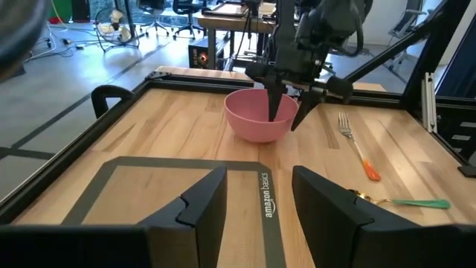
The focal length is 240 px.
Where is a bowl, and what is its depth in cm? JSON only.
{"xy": [270, 130], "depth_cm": 45.0}
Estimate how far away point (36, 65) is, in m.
3.173
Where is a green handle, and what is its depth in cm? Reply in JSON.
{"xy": [439, 203], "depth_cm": 38.4}
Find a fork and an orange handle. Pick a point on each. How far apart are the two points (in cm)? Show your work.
Fork: at (344, 126), depth ~ 57.5 cm
Orange handle: at (372, 175), depth ~ 43.2 cm
Difference across the image ~ 9.5 cm
Depth difference = 57.5 - 43.2 = 14.3 cm
Total distance = sqrt(difference across the image**2 + depth difference**2) = sqrt(9.5**2 + 14.3**2) = 17.2 cm
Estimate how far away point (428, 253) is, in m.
0.039
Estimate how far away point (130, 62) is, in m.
3.454
